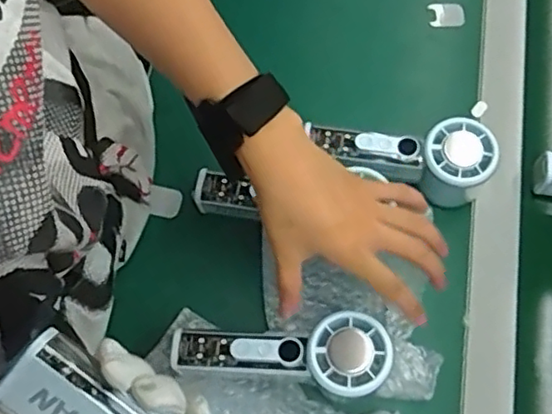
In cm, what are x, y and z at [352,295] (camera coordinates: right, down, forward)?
(5.9, 6.8, 47.2)

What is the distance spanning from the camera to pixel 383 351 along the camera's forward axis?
419 mm

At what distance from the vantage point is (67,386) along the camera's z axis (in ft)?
0.95

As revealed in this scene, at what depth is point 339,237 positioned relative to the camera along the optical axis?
15.52 inches

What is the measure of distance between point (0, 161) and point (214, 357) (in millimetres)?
263

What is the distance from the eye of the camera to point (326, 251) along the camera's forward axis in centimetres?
39.6

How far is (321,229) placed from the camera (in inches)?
15.33

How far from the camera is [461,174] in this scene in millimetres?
480

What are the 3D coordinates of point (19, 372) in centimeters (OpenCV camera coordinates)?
(-11.8, 7.7, 28.9)

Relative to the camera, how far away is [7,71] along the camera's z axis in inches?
8.37

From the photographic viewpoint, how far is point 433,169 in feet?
1.59

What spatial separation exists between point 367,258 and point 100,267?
176 millimetres

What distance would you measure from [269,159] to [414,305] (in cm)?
13.8

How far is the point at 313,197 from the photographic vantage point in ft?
1.26

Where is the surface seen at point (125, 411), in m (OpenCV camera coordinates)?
(-0.070, 0.097, 0.295)

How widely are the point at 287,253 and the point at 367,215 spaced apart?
0.190ft

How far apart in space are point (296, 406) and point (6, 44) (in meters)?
0.34
